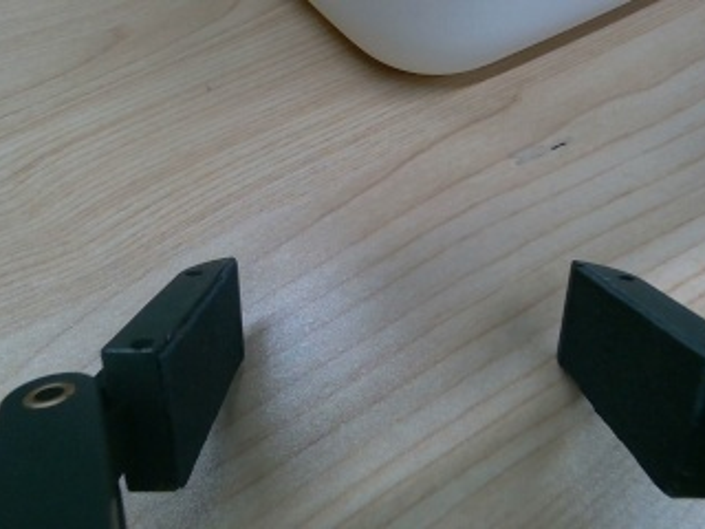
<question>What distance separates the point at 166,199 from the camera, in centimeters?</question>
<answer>12.6 centimeters.</answer>
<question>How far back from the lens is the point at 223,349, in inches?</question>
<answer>3.2 inches.</answer>
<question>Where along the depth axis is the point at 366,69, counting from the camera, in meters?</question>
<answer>0.150 meters.</answer>
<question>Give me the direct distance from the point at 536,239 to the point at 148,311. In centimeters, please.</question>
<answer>9.2 centimeters.</answer>
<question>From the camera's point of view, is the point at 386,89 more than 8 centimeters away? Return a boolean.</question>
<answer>True</answer>
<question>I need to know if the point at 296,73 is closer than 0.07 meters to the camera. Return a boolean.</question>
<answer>False</answer>
